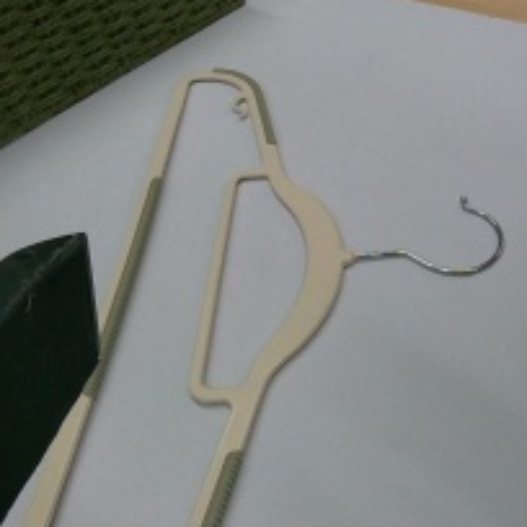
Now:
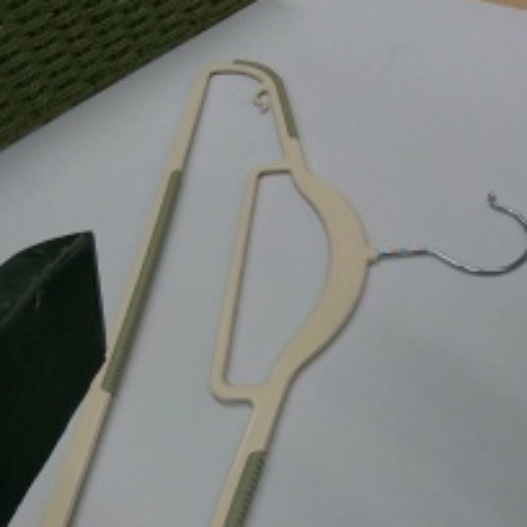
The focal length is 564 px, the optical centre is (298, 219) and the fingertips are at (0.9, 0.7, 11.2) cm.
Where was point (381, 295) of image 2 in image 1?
[357, 297]
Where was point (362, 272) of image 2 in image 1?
[338, 275]
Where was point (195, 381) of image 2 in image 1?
[174, 384]
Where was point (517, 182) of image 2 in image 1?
[489, 184]
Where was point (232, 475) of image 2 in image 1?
[210, 475]
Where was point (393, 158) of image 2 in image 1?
[369, 163]
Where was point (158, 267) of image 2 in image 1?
[139, 272]
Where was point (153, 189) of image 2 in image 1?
[134, 196]
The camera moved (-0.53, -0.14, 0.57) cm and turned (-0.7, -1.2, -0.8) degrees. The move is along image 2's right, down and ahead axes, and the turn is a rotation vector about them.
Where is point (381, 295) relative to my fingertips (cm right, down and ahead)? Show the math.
Match in image 1: (357, 297)
Lens distortion: small, but the point shifts too little to triangulate reliably
Estimated depth ≈ 26.5 cm
Right of the camera = (x - centre x) * depth / focal length = (381 - 298) * 26.5 / 564 = 3.9 cm
Down from the camera = (y - centre y) * depth / focal length = (295 - 219) * 26.5 / 564 = 3.6 cm
Offset = (right, down, depth) - fingertips = (3.9, 3.6, 26.5) - (0.9, 0.7, 11.2) = (3.0, 2.9, 15.3) cm
Is that point where the fingertips would close? no
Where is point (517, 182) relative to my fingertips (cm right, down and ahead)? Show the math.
Match in image 1: (489, 184)
Lens distortion: small
With the camera's turn undone = (489, 184) rotated by (0.7, 1.2, 0.8) degrees = (503, 180)
Disparity in x = 503 - 517 = -14 px
Pixels from centre = 503 - 298 = 205 px
Depth = (focal length * move right - pixels from centre * move ahead) / disparity = (564 * (-0.53) - 205 * 0.57) / (-14) = (-298.92 - 116.85) / (-14) = -415.77 / (-14) = 29.7 cm
Right of the camera = (x - centre x) * depth / focal length = (517 - 298) * 29.7 / 564 = 11.5 cm
Down from the camera = (y - centre y) * depth / focal length = (182 - 219) * 29.7 / 564 = -1.9 cm
Offset = (right, down, depth) - fingertips = (11.5, -1.9, 29.7) - (0.9, 0.7, 11.2) = (10.6, -2.6, 18.5) cm
Is that point where the fingertips would close? no
